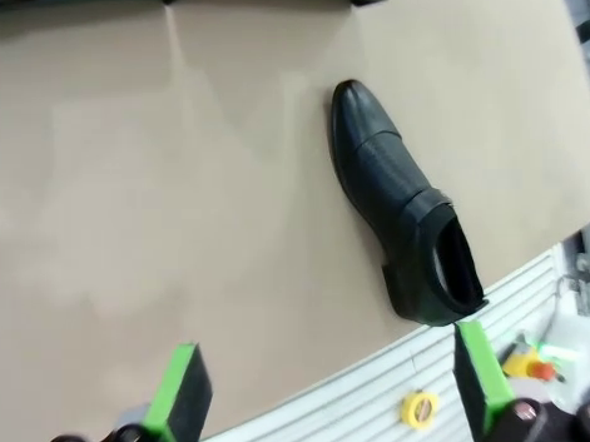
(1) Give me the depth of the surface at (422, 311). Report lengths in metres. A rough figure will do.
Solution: 0.44 metres
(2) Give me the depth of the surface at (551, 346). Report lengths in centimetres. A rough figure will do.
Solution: 82 centimetres
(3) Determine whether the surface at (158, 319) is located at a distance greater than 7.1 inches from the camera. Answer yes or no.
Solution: yes
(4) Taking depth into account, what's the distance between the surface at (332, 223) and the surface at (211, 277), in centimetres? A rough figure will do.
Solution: 14 centimetres
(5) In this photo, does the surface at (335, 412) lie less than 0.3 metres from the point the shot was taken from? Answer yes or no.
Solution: no
